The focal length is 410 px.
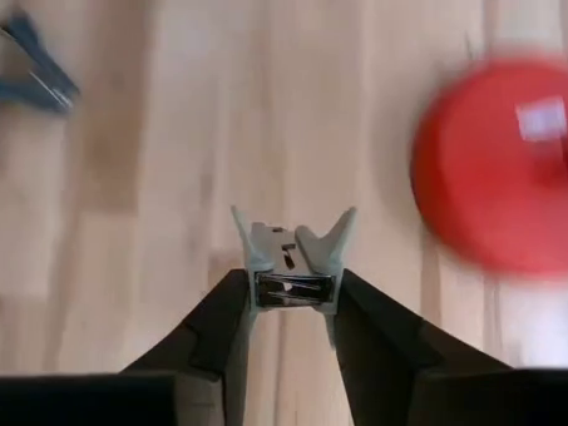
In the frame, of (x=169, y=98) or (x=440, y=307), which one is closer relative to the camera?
(x=169, y=98)

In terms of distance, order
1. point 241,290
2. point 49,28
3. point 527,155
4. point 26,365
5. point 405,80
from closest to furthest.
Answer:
point 241,290
point 26,365
point 49,28
point 527,155
point 405,80

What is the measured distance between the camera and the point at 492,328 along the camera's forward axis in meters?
0.27

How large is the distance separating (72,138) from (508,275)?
0.903 ft

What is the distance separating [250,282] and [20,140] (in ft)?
0.66

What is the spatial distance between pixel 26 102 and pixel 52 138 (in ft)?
0.08

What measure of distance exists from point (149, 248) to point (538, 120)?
249mm

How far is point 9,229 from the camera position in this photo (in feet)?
0.71

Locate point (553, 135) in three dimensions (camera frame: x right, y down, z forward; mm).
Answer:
(166, -48, 262)

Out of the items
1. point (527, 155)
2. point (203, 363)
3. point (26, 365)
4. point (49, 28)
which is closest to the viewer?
point (203, 363)

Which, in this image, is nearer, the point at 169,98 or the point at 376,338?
the point at 376,338

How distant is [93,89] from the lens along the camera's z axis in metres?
0.23

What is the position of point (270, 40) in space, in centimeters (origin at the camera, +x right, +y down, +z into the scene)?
(-0.9, -11.1, 26.1)

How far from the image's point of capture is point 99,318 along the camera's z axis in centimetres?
22.1

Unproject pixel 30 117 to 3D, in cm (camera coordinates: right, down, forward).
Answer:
(-14.7, -5.6, 22.5)

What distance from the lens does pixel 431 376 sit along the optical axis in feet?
0.19

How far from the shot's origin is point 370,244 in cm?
25.9

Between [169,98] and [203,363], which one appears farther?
[169,98]

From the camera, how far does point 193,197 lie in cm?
24.0

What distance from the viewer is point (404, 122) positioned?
0.897 ft

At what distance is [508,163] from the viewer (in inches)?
10.01

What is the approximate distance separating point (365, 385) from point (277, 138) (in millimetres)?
194

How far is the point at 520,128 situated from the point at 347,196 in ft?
0.37
